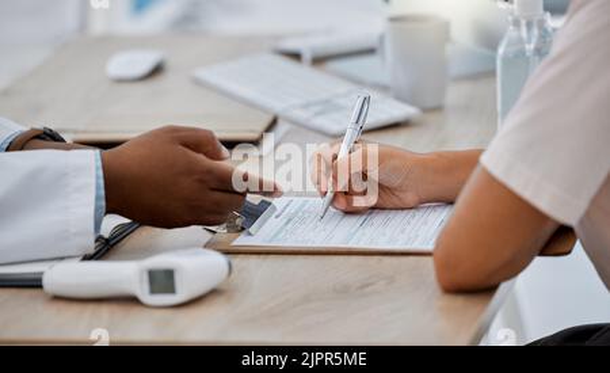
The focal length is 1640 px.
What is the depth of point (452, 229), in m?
1.29
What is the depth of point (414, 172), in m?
1.48
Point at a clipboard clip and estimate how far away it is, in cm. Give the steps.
Location: (247, 219)
Opposite edges: (206, 229), (275, 206)
Size in pixels = sqrt((275 - 206)^2 + (229 - 206)^2) = 73 px
Physical size: about 6.5 cm
Distance from the camera = focal length * physical size / size in pixels = 1640 * 6.5 / 73 = 146.0 cm
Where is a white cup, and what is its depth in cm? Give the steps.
Location: (418, 59)
Opposite edges: (412, 15), (423, 107)
Size in pixels = sqrt((423 - 412)^2 + (107 - 15)^2) = 93 px
Physical size: about 10.5 cm
Distance from the camera = focal length * physical size / size in pixels = 1640 * 10.5 / 93 = 185.2 cm
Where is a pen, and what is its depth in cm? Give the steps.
Location: (349, 141)
Opposite edges: (320, 219), (366, 94)
Size in pixels = sqrt((366 - 320)^2 + (219 - 94)^2) = 133 px
Physical size: about 12.4 cm
Distance from the camera = focal length * physical size / size in pixels = 1640 * 12.4 / 133 = 152.9 cm
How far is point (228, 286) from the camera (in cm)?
132.1
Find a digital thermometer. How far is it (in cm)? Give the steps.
Location: (141, 277)
Opposite edges: (42, 284), (229, 271)
Size in pixels = sqrt((229 - 42)^2 + (284 - 271)^2) = 187 px
Physical size: about 14.8 cm
Distance from the camera = focal length * physical size / size in pixels = 1640 * 14.8 / 187 = 129.8 cm
